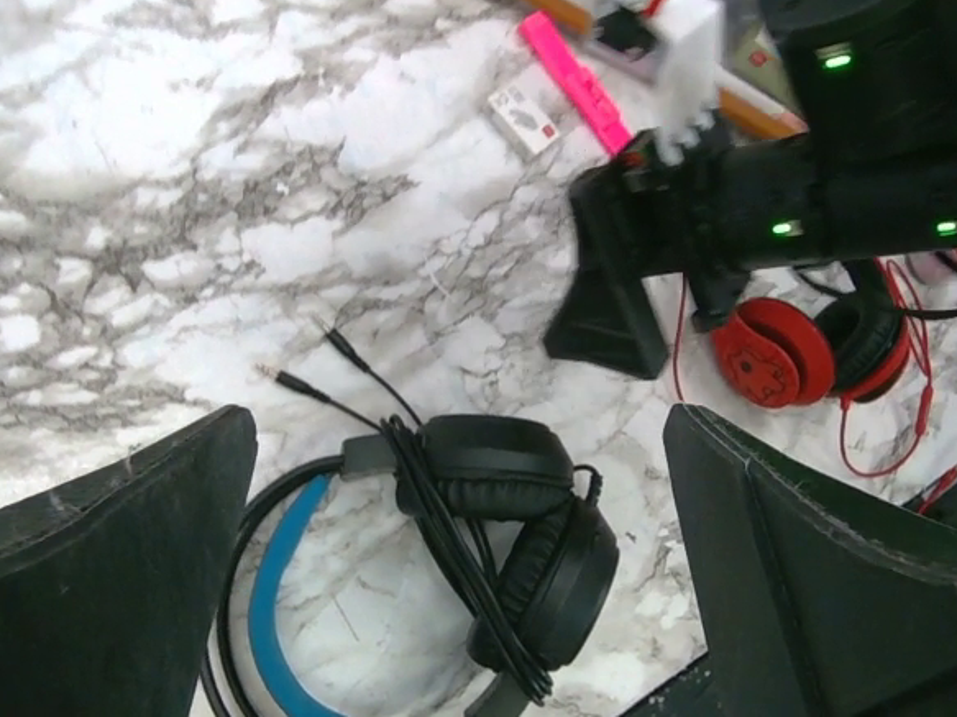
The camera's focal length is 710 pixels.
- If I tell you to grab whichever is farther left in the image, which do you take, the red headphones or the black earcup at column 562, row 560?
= the black earcup
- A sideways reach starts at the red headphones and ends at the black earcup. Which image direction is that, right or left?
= left
